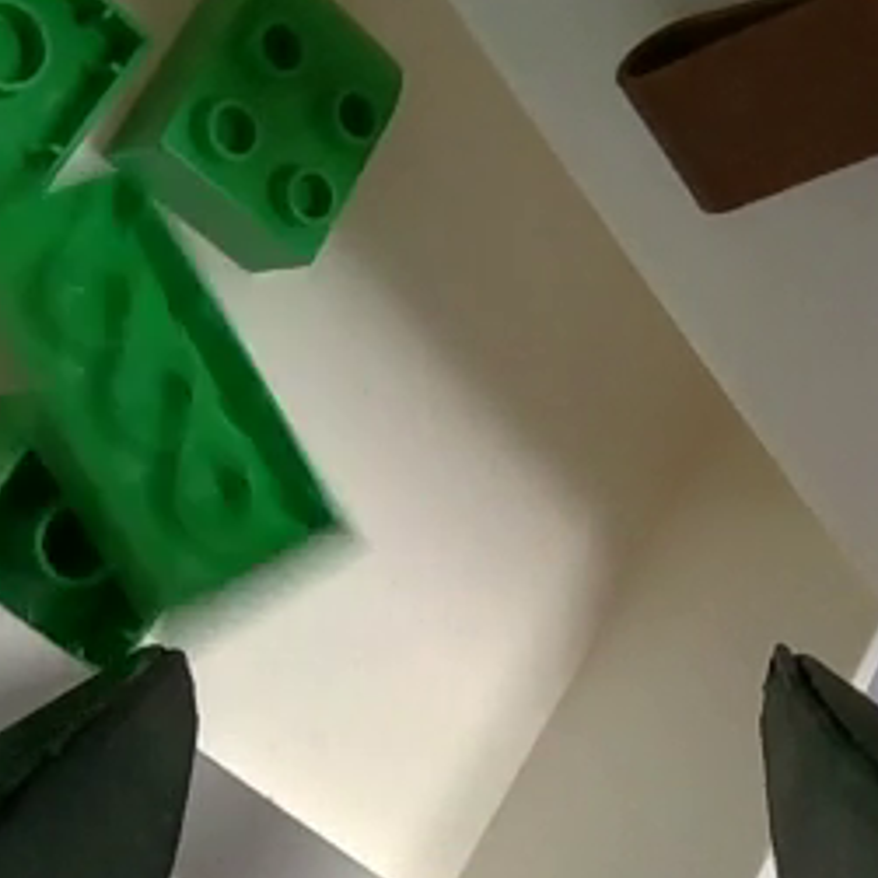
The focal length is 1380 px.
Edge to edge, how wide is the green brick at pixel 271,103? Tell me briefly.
Around 3.4 centimetres, I'd say.
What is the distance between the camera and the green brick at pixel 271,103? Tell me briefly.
I'd say 21.4 centimetres.
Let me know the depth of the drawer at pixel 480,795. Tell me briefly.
Approximately 27.9 centimetres.
